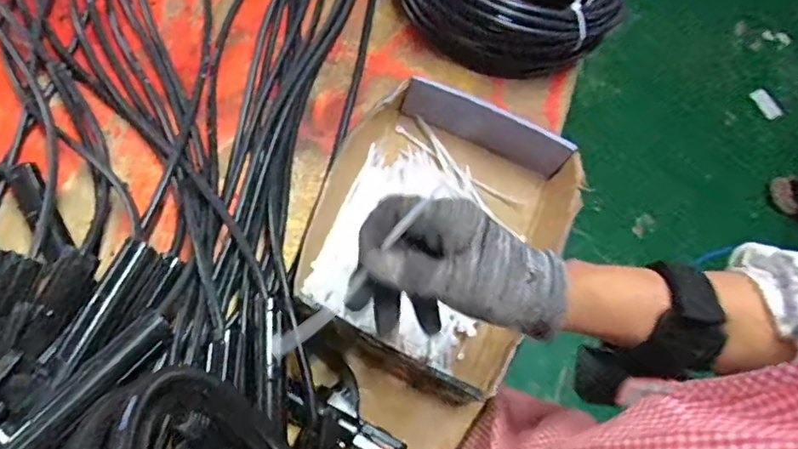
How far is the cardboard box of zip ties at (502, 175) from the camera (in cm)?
52.6
